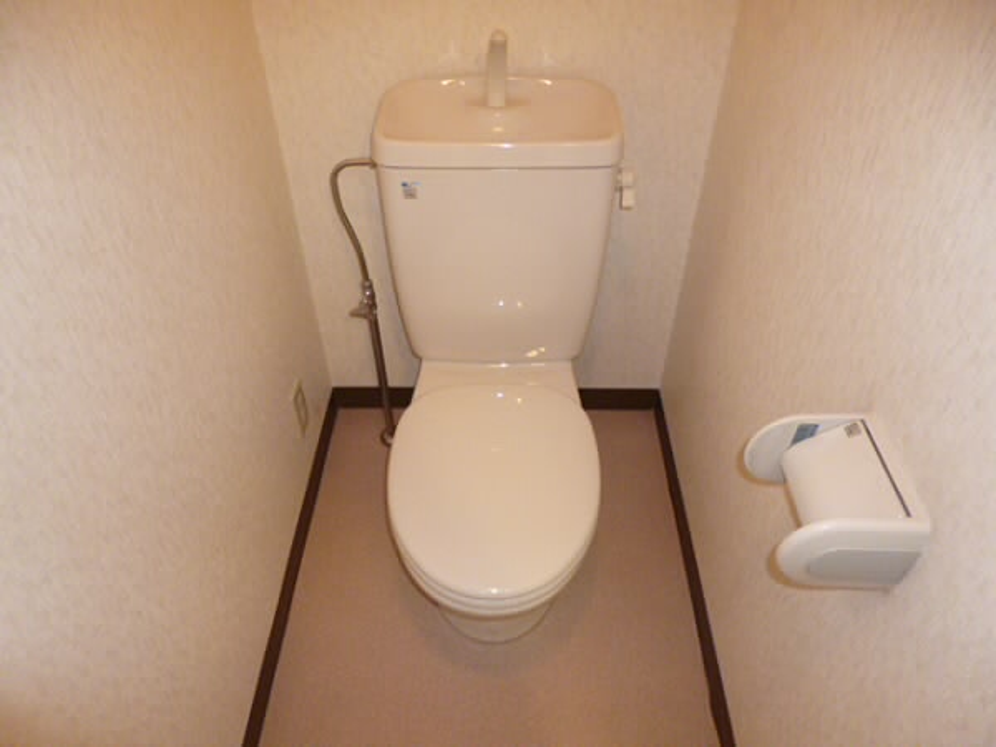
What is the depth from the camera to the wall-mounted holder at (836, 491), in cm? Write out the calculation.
Edge pixels: (745, 445), (926, 547)
Physical size across the view ≈ 22.6 cm
Size in pixels = √((926 - 745)² + (547 - 445)²) = 208 px
Focal length ≈ 690 px
Distance = focal length × physical size / size in pixels = 690 × 22.6 / 208 = 75.0 cm
